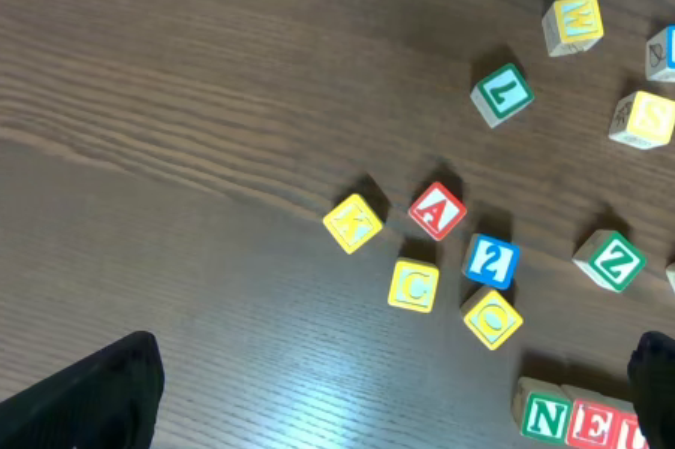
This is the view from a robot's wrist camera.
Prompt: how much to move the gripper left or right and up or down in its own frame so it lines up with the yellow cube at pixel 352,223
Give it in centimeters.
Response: Left by 2.6 centimeters / down by 9.3 centimeters.

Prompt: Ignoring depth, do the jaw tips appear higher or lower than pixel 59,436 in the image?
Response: Higher.

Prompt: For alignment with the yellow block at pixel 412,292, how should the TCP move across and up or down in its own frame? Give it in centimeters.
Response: Right by 1.4 centimeters / down by 13.2 centimeters.

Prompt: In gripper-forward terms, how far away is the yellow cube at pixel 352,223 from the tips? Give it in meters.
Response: 0.213 meters.

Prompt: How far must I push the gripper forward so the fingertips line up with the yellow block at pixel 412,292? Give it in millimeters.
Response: 190 millimeters.

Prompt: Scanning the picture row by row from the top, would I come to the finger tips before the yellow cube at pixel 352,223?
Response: No.

